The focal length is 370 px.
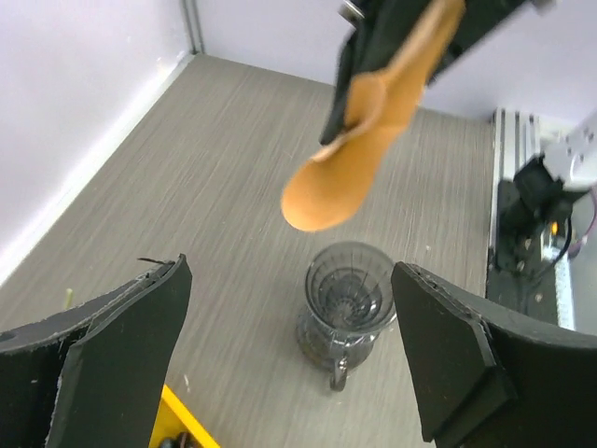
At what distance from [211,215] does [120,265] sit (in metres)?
0.163

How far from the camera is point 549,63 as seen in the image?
701mm

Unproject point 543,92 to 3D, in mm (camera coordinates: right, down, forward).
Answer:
(504, -275, 747)

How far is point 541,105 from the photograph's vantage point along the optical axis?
0.769 metres

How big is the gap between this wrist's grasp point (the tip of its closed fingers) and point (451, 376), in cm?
7.2

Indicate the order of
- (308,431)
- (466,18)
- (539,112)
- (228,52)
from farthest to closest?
(228,52)
(539,112)
(308,431)
(466,18)

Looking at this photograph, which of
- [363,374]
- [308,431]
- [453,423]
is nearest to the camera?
[453,423]

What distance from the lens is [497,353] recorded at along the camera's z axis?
0.248ft

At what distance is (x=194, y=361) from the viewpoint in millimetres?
497

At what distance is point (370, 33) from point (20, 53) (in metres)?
0.540

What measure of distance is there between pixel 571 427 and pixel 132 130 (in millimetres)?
806

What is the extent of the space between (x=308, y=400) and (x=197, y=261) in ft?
0.868

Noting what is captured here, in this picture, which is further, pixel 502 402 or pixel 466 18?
pixel 466 18

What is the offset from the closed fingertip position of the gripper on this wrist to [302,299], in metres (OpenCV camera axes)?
(0.009, 0.092, 0.402)

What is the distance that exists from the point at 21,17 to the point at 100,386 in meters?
0.626

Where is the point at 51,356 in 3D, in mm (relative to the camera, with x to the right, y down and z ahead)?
(-46, 24, 67)

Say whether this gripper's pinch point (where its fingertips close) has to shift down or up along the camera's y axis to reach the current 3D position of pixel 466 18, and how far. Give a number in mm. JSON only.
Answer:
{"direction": "up", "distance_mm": 121}

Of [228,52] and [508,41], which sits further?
[228,52]

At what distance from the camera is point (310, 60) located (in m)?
0.838

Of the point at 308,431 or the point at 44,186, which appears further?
the point at 44,186

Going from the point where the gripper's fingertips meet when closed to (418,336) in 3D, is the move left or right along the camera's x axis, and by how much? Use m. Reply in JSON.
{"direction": "right", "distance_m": 0.043}

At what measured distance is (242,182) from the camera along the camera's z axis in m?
0.669

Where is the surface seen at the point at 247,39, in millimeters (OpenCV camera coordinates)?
(-120, -435, 850)

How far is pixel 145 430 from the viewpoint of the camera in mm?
109

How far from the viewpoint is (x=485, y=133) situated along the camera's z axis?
0.766 m

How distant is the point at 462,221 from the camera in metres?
0.641

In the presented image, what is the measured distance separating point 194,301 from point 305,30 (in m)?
0.612
